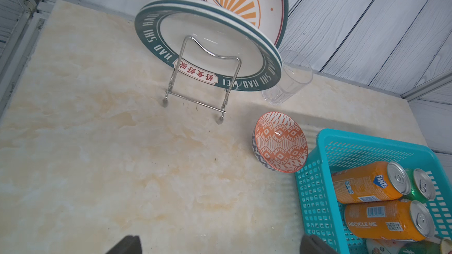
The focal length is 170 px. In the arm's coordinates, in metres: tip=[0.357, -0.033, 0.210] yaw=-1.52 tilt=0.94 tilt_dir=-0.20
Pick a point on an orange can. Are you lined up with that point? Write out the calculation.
Orange can: at (378, 181)
Where the gripper would land if it went straight down: (173, 229)
Error right in the image ≈ 0.327 m
Error up in the image ≈ 0.070 m
Image right, in the arm's axes = (cos(yaw), sin(yaw)) = (cos(-1.52), sin(-1.52)) = (0.051, -0.999)
Image up, in the arm's axes = (-sin(yaw), cos(yaw)) = (0.999, 0.051)
Move = error right * image right + error up * image up = 0.327 * (0.051, -0.999) + 0.070 * (0.999, 0.051) = (0.087, -0.323) m
New position = tip + move = (0.357, -0.033) + (0.087, -0.323) = (0.444, -0.356) m
Distance to move = sqrt(0.087^2 + (-0.323)^2) = 0.335 m
Lined up (within 0.02 m)? 0.335 >= 0.02, so no
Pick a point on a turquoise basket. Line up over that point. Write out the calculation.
Turquoise basket: at (345, 150)
Where the gripper would land if it went straight down: (173, 229)
Error right in the image ≈ 0.313 m
Error up in the image ≈ 0.133 m
Image right, in the arm's axes = (cos(yaw), sin(yaw)) = (cos(-1.52), sin(-1.52)) = (0.051, -0.999)
Image up, in the arm's axes = (-sin(yaw), cos(yaw)) = (0.999, 0.051)
Move = error right * image right + error up * image up = 0.313 * (0.051, -0.999) + 0.133 * (0.999, 0.051) = (0.149, -0.306) m
New position = tip + move = (0.357, -0.033) + (0.149, -0.306) = (0.506, -0.339) m
Distance to move = sqrt(0.149^2 + (-0.306)^2) = 0.340 m
Lined up to begin with (within 0.02 m)? 0.340 >= 0.02, so no
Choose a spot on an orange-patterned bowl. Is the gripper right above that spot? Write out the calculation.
Orange-patterned bowl: at (279, 139)
Where the gripper would land if it went straight down: (173, 229)
Error right in the image ≈ 0.204 m
Error up in the image ≈ 0.161 m
Image right, in the arm's axes = (cos(yaw), sin(yaw)) = (cos(-1.52), sin(-1.52)) = (0.051, -0.999)
Image up, in the arm's axes = (-sin(yaw), cos(yaw)) = (0.999, 0.051)
Move = error right * image right + error up * image up = 0.204 * (0.051, -0.999) + 0.161 * (0.999, 0.051) = (0.171, -0.196) m
New position = tip + move = (0.357, -0.033) + (0.171, -0.196) = (0.528, -0.229) m
Distance to move = sqrt(0.171^2 + (-0.196)^2) = 0.260 m
Lined up (within 0.02 m)? 0.260 >= 0.02, so no
